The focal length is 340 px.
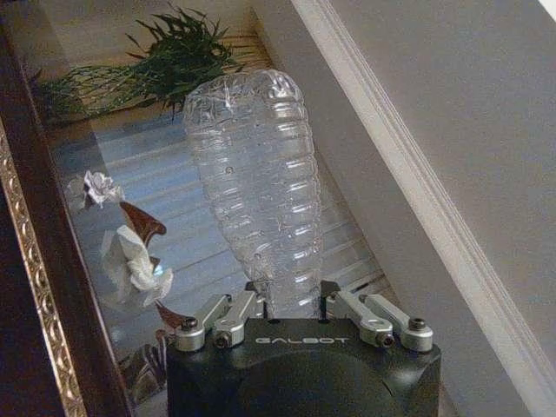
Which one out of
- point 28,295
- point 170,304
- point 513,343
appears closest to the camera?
point 28,295

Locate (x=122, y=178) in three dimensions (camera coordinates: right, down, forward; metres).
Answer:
(-1.199, -0.257, 2.689)

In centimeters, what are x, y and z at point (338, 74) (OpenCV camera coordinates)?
(44.5, -94.6, 234.5)

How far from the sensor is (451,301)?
80.44 inches

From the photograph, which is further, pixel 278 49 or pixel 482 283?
pixel 278 49

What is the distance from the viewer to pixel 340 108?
2.411m

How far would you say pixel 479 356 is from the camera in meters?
1.986

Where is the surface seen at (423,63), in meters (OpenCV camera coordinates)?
(0.865, -0.852, 1.955)

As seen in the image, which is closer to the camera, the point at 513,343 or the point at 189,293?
the point at 513,343

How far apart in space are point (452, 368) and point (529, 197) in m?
1.296

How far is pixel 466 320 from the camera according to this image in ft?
6.465

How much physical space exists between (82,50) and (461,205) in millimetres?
3054

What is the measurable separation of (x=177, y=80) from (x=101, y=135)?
96.6 cm

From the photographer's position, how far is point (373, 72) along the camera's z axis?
7.687 ft

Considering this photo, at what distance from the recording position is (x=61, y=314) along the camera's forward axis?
26.2cm

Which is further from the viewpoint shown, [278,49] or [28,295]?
[278,49]

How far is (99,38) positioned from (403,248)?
2.841 metres

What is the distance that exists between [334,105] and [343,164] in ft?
1.501

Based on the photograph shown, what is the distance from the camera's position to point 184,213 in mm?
2731

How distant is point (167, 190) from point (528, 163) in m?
2.379

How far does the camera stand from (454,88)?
6.006 feet

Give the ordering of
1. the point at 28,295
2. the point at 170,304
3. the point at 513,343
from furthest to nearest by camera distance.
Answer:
the point at 170,304
the point at 513,343
the point at 28,295

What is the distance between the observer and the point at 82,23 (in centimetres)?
254.5
